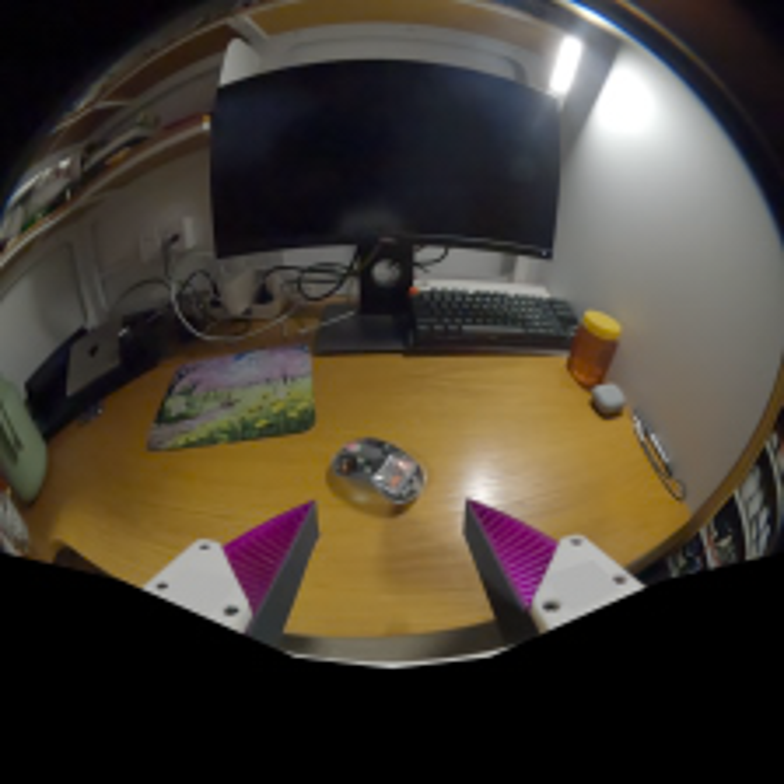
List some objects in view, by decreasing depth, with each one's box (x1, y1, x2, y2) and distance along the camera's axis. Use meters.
1. black keyboard: [410, 287, 578, 354]; 0.500 m
2. floral mouse pad: [147, 346, 315, 452]; 0.425 m
3. orange pill bottle: [567, 312, 620, 388]; 0.417 m
4. transparent computer mouse: [329, 438, 427, 508]; 0.301 m

